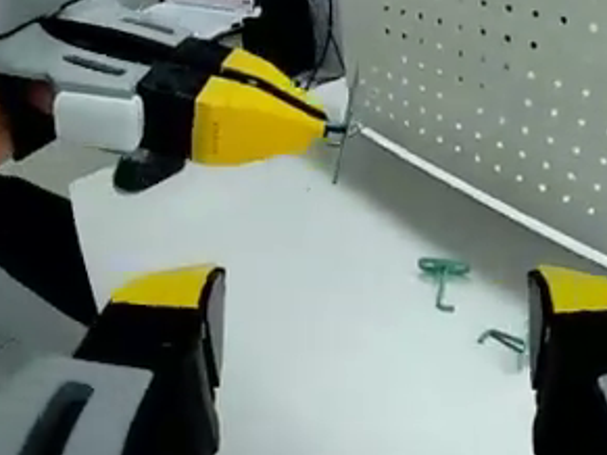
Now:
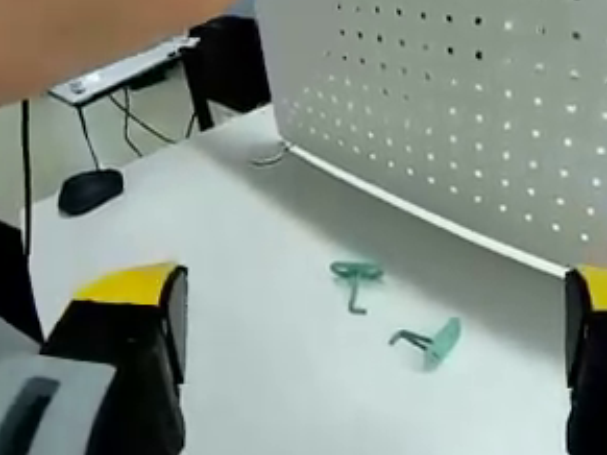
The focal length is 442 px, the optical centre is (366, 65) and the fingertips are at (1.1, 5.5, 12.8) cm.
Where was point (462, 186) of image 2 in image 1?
[527, 175]
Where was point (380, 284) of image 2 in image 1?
[467, 282]
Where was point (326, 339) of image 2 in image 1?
[409, 334]
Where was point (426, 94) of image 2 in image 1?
[499, 85]
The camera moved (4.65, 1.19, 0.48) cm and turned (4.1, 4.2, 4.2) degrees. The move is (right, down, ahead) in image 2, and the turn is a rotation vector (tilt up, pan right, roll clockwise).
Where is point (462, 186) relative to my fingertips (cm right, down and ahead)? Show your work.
Match in image 1: (527, 175)
Lens distortion: too large to triangulate
Depth by eye ≈ 37.3 cm
Right of the camera ≈ 8.4 cm
Down from the camera ≈ 10.7 cm
Offset = (right, down, depth) - fingertips = (8.4, 10.7, 37.3) - (1.1, 5.5, 12.8) = (7.3, 5.2, 24.5) cm
Would the fingertips close on that exact spot? no
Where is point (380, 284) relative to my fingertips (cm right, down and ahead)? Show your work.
Match in image 1: (467, 282)
Lens distortion: too large to triangulate
Depth by eye ≈ 33.8 cm
Right of the camera ≈ 1.2 cm
Down from the camera ≈ 18.5 cm
Offset = (right, down, depth) - fingertips = (1.2, 18.5, 33.8) - (1.1, 5.5, 12.8) = (0.1, 13.0, 21.0) cm
Would the fingertips close on that exact spot? no
